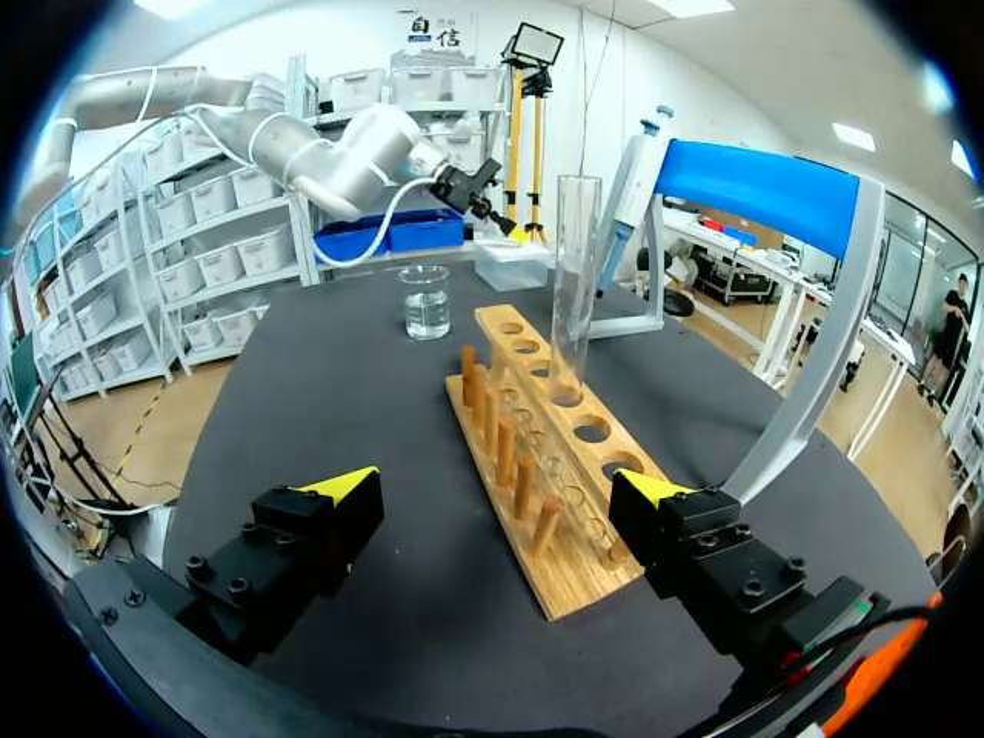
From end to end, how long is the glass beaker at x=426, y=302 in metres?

Roughly 0.096 m

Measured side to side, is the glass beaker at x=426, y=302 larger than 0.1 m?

No

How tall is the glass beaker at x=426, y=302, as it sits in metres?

Roughly 0.079 m

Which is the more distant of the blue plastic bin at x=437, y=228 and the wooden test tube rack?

The blue plastic bin

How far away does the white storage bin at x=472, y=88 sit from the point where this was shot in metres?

Roughly 1.302 m

